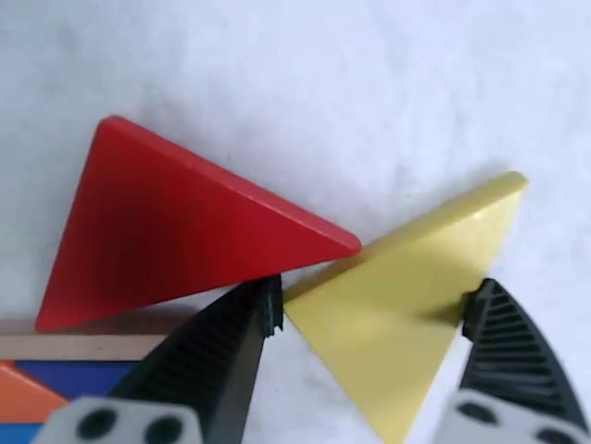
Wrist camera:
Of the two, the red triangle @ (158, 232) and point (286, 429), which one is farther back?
point (286, 429)
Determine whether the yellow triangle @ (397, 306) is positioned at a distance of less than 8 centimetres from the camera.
no
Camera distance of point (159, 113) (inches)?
4.1 inches
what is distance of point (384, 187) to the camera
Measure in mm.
111 millimetres
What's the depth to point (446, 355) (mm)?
134 millimetres
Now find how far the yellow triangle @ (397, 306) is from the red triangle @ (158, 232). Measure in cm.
6.8 centimetres
